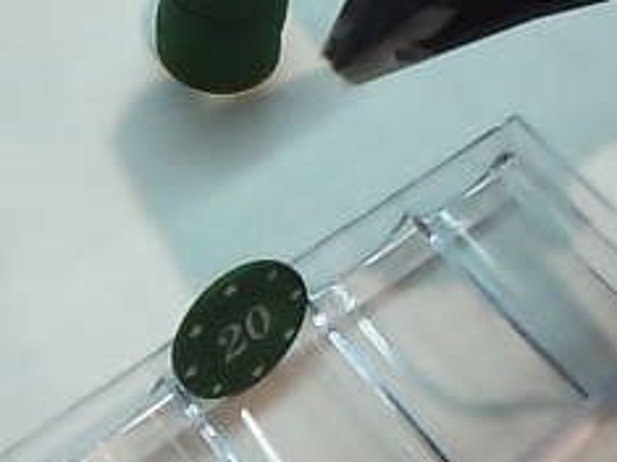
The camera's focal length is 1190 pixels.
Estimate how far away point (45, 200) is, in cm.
32.8
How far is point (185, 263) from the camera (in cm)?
32.2
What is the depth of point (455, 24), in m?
0.23
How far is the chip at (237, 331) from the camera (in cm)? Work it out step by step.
Real size ≈ 3.8 cm
Edges: (182, 387), (297, 272)
Apparent size = √((297 − 182)² + (387 − 272)²) = 163 px
Distance from the camera = focal length × real size ÷ apparent size = 1190 × 3.8 ÷ 163 = 27.7 cm
